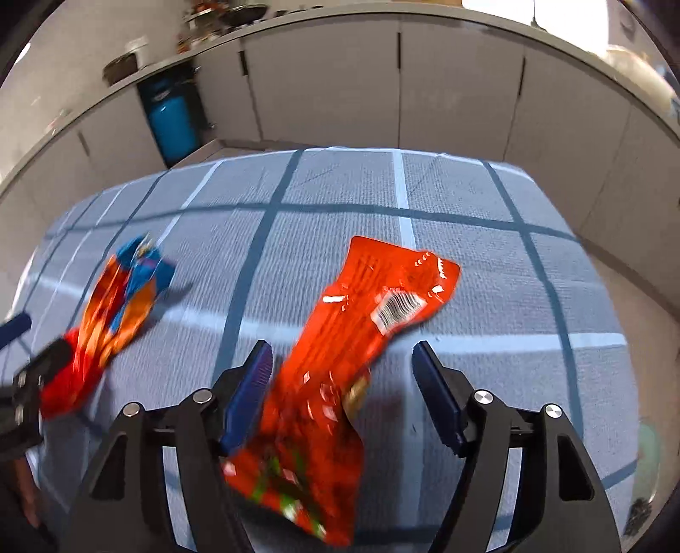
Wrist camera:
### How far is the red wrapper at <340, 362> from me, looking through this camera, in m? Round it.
0.12 meters from the camera.

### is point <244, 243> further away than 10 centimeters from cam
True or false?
true

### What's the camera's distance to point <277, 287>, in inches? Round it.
6 inches, roughly.

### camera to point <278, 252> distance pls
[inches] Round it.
Looks like 7 inches.

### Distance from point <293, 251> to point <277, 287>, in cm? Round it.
3 centimeters or so.

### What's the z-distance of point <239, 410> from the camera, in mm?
Close to 72 millimeters.

